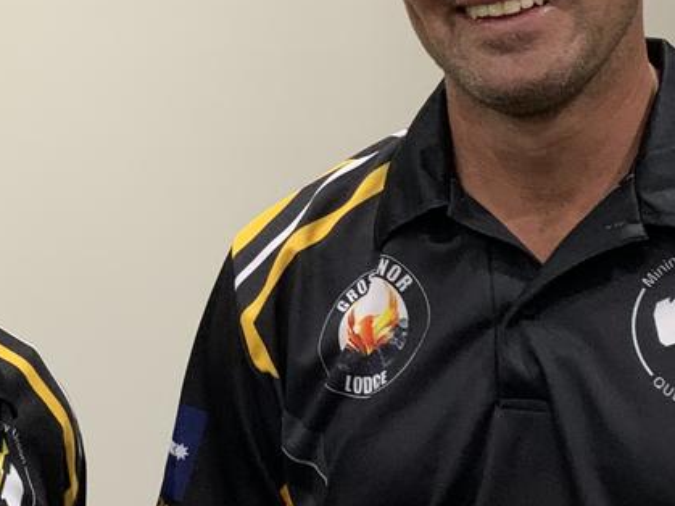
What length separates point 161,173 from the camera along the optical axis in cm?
254

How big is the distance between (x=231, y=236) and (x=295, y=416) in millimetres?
1269

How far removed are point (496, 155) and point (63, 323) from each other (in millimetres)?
1239

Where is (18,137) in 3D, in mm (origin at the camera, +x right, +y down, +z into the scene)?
(-453, -164, 2347)

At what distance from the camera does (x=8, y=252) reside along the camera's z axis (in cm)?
235

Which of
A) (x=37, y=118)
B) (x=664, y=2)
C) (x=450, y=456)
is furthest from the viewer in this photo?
(x=664, y=2)

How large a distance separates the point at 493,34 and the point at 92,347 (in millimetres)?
1348

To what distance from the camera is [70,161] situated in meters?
2.42

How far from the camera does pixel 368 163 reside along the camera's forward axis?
145 centimetres

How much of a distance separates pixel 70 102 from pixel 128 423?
0.50 meters

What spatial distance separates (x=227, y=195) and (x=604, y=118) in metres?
1.37

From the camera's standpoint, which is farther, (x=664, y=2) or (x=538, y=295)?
(x=664, y=2)

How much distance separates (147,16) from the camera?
2.50 m

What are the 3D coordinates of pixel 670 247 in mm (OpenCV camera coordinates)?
(251, -4, 1307)

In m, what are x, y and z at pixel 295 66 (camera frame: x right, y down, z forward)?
(-0.07, -0.30, 2.72)

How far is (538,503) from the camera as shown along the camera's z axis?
1.27 m

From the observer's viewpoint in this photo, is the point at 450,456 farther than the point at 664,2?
No

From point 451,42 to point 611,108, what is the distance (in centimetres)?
14

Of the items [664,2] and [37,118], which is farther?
[664,2]

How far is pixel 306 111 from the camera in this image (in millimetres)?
2748

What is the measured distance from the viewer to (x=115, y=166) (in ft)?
8.12

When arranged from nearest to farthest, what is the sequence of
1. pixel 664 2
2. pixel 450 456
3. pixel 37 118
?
pixel 450 456, pixel 37 118, pixel 664 2

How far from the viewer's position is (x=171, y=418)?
101 inches
